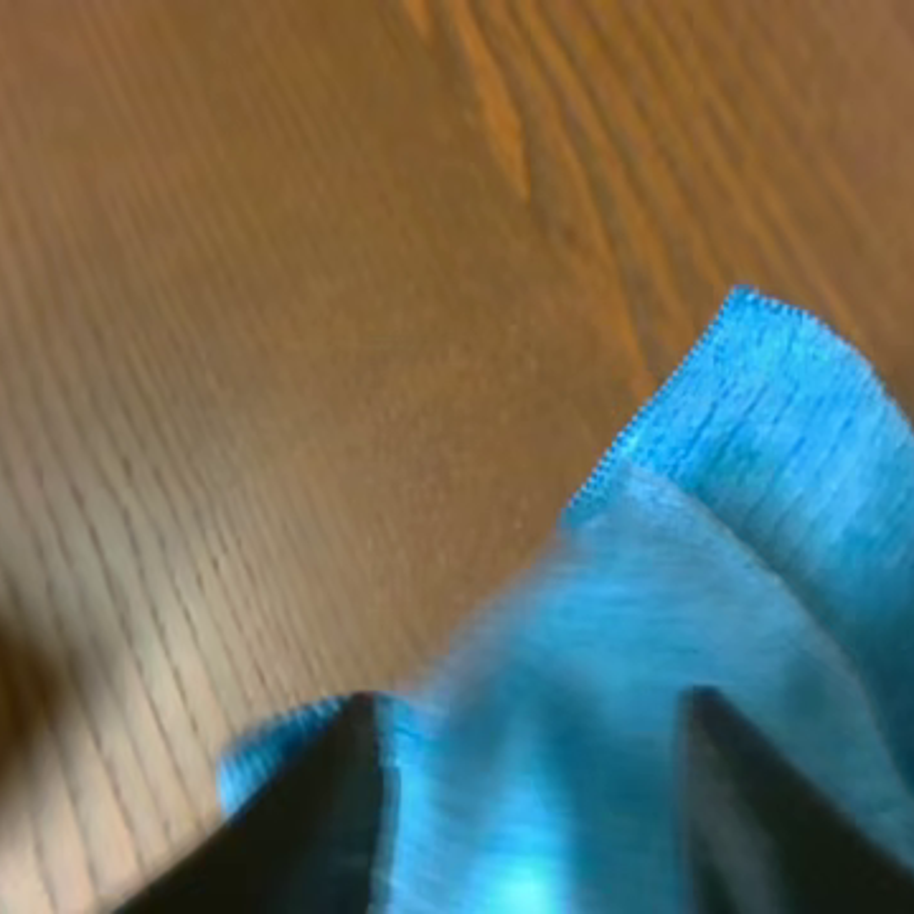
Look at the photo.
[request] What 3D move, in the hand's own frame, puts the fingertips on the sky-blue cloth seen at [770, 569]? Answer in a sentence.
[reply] You'd move 65 millimeters right, 47 millimeters down and 114 millimeters forward.
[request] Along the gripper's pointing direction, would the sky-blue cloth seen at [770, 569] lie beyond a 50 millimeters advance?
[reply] Yes.
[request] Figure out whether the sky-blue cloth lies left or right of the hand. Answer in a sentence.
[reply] I'd say right.
